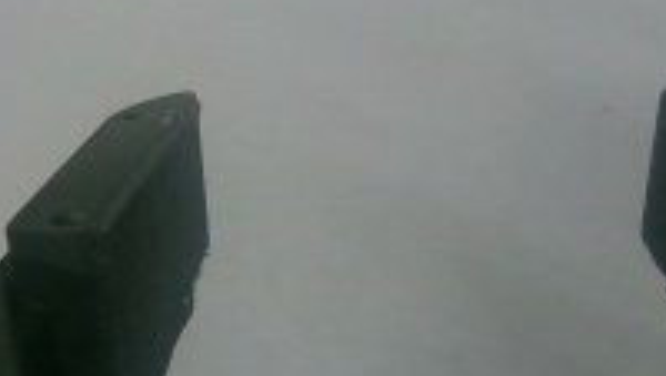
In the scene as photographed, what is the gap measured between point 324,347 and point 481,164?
0.162 feet

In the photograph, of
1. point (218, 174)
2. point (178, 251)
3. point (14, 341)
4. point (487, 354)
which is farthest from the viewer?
point (218, 174)

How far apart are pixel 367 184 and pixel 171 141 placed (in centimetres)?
7.0

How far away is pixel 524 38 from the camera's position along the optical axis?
0.534ft

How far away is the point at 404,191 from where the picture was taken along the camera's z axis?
0.152 metres

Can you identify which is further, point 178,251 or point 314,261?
point 314,261

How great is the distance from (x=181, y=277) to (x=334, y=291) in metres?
0.056

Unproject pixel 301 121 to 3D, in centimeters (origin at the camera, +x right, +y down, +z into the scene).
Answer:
(-0.7, -1.5, 16.3)

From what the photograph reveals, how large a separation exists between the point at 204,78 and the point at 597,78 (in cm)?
9.0

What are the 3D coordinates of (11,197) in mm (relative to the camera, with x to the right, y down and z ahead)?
(-71, 2, 166)

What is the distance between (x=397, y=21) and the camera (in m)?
0.170

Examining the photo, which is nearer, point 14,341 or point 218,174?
point 14,341

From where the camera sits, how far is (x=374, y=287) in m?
0.144

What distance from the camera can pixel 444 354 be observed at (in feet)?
0.449

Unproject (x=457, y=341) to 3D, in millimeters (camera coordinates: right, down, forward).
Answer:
(24, 29, 137)

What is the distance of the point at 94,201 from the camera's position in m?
0.075

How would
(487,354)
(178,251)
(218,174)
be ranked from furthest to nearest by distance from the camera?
(218,174) > (487,354) > (178,251)

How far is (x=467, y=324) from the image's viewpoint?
13.8cm

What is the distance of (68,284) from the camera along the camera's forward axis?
0.071 meters

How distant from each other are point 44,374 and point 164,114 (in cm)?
3.5

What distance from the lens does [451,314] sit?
14.0 cm

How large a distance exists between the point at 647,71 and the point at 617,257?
0.044m
